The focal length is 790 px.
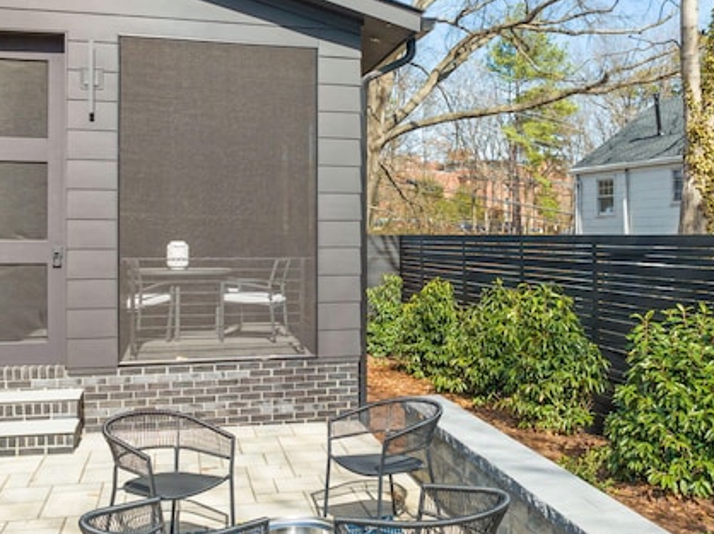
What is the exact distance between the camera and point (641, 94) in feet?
84.5

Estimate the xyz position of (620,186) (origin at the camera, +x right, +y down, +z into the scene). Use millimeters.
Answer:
(6364, -1929, 18691)

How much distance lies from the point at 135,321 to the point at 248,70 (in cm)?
201

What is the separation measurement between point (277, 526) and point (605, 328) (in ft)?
11.8

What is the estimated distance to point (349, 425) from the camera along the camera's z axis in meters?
5.54

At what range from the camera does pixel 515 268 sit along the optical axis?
23.8 feet

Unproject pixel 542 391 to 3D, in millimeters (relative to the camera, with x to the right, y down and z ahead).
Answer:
(1333, 893, 5692)

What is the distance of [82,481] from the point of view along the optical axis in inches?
189

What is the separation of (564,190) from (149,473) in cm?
2688

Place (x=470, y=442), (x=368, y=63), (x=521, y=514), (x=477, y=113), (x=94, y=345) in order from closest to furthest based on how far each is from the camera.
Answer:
(x=521, y=514), (x=470, y=442), (x=94, y=345), (x=368, y=63), (x=477, y=113)

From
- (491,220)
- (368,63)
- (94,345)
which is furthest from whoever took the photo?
(491,220)

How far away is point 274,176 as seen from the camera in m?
5.99

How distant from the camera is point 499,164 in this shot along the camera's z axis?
27343 millimetres

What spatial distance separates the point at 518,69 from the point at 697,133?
58.6 ft

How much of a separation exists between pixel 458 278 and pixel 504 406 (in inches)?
95.5

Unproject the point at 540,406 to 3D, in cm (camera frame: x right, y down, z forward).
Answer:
(133, 101, 574)

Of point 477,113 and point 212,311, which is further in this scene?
point 477,113

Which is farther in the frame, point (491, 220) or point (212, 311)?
point (491, 220)

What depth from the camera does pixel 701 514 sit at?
13.3 feet

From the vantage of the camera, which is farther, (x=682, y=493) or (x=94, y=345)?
(x=94, y=345)

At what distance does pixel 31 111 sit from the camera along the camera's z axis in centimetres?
567

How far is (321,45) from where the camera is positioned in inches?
236

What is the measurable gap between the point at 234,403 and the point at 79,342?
1183mm
